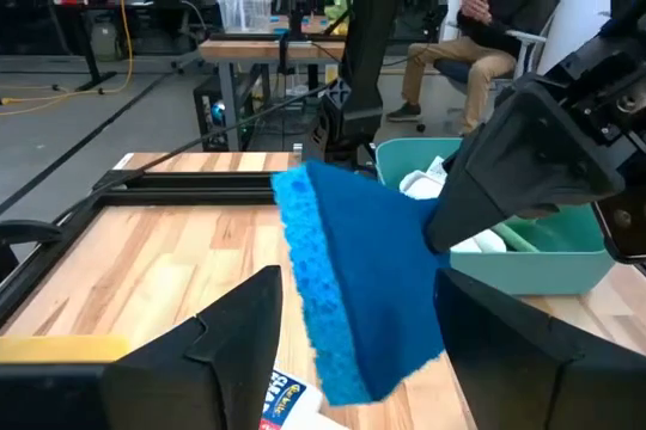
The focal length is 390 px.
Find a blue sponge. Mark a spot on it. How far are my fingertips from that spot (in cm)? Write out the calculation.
Where the fingertips would meet: pixel (363, 286), depth: about 11.0 cm
Blue sponge: pixel (366, 264), depth: about 11.4 cm
Ahead = object depth - fingertip depth = 11.4 - 11.0 = 0.4 cm
Right of the fingertips: about 0.1 cm
Down from the fingertips: about -0.6 cm
Total distance = sqrt(ahead^2 + right^2 + down^2) = sqrt(0.4^2 + 0.1^2 + (-0.6)^2) = 0.7 cm
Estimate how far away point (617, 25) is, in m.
0.147
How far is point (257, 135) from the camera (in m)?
2.420
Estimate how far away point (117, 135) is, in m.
2.927
